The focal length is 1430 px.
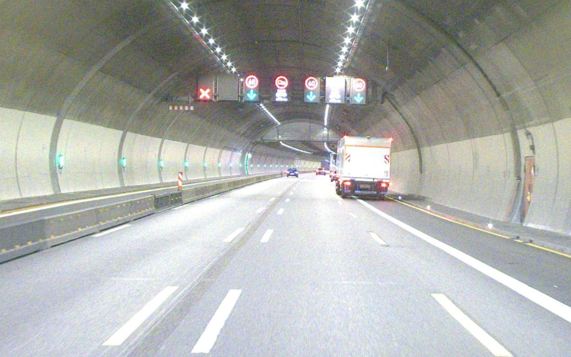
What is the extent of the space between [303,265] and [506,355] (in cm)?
1046

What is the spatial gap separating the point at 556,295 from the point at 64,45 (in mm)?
30899

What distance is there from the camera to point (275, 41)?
254 ft

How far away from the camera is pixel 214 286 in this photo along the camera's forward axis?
725 inches

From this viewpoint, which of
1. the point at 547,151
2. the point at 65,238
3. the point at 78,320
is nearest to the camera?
the point at 78,320

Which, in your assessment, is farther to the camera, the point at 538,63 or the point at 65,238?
the point at 538,63

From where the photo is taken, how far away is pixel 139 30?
5405cm

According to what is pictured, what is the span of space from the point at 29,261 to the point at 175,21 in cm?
3576

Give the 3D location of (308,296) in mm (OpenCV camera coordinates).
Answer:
(270, 1402, 17118)

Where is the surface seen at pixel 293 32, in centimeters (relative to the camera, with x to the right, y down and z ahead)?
(41, -727, 7190)

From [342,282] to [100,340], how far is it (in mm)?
6959

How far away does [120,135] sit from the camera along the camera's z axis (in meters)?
70.9

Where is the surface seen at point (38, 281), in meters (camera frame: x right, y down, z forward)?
(-3.21, 1.32, 18.65)

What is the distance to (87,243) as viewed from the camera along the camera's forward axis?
26.8 meters

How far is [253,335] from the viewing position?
12.9 meters

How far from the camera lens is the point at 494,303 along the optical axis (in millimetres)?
16637

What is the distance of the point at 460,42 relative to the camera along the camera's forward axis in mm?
48096

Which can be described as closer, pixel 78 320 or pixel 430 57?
pixel 78 320

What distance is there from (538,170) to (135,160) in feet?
119

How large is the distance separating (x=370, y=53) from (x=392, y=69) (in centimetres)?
154

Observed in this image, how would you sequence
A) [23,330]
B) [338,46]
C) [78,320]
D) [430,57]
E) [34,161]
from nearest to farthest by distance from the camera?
[23,330] < [78,320] < [34,161] < [430,57] < [338,46]

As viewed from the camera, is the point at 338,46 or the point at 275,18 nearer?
the point at 275,18

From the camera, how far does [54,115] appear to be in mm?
52396
